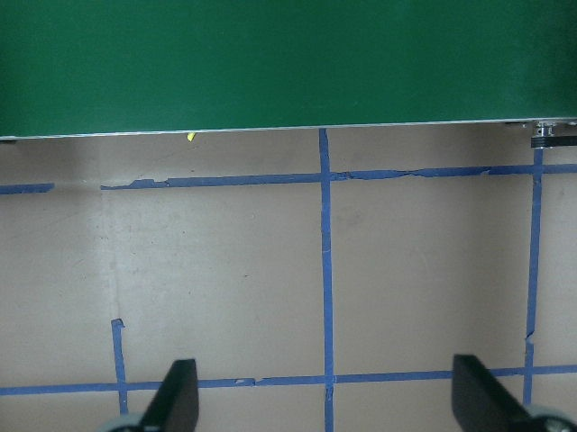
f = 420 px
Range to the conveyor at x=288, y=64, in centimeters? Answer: Around 38.2 cm
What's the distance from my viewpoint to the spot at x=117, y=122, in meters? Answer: Around 0.385 m
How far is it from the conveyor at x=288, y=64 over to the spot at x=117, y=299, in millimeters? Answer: Around 326 mm
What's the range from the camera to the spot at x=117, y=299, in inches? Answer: Around 19.1 in
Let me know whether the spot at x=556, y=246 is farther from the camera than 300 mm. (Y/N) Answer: Y
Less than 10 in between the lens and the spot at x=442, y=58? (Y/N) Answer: N
